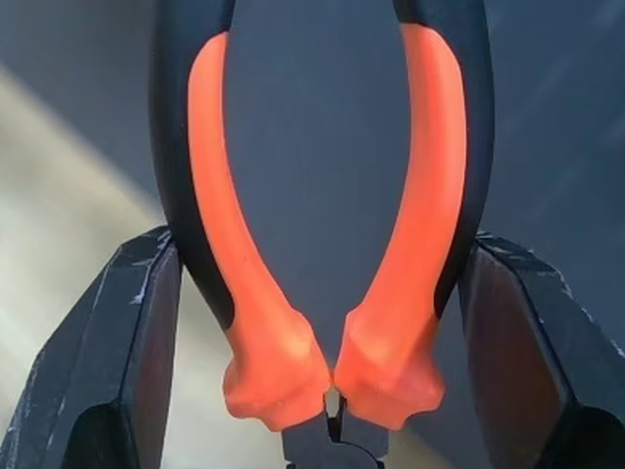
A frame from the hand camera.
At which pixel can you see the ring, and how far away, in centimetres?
I'd need a view that shows the ring, and this one doesn't.
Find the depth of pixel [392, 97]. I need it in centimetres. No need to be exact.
22 cm.
